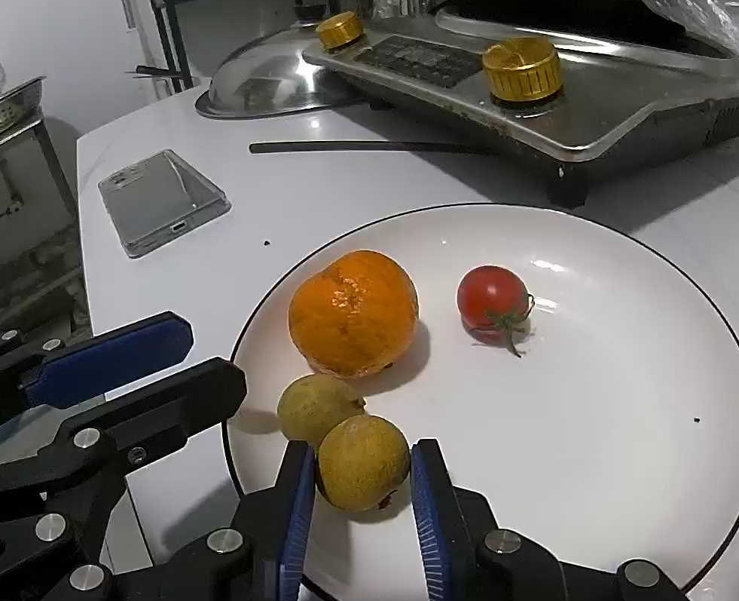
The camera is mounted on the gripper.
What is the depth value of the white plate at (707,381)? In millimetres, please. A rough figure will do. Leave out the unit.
129
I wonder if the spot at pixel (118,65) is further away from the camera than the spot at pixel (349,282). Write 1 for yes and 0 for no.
1
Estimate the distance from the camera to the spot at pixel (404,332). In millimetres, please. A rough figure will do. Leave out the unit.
151
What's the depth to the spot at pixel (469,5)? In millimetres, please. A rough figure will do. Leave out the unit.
356
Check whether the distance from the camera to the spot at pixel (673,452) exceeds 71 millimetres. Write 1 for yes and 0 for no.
1
